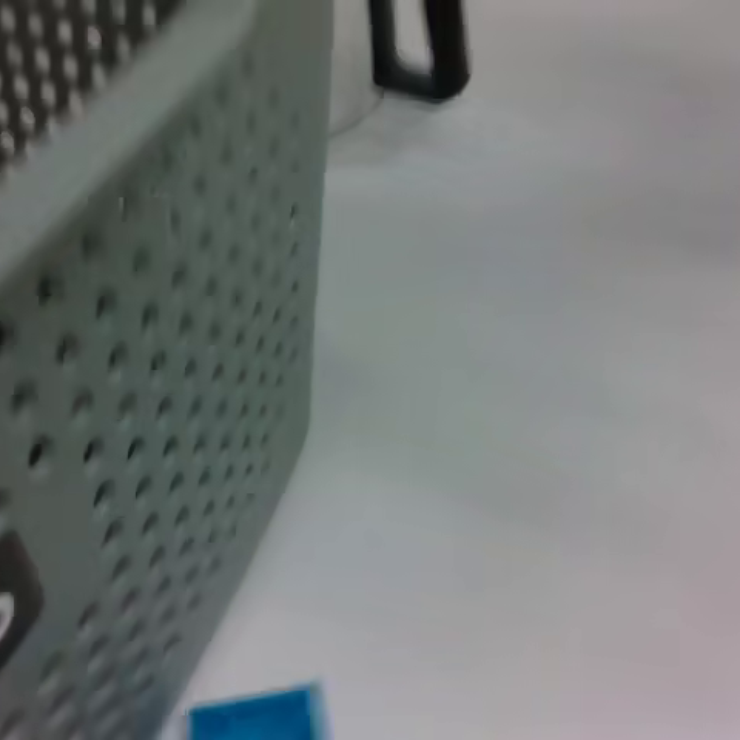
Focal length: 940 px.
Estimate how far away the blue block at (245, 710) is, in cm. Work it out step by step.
Real size ~ 3.3 cm
Endpoints: (188, 710), (324, 710)
Apparent size = 324 - 188 = 136 px
Depth = focal length * real size / apparent size = 940 * 3.3 / 136 = 22.8 cm
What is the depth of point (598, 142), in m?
0.406
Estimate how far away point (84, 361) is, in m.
0.135
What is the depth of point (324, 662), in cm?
24.1
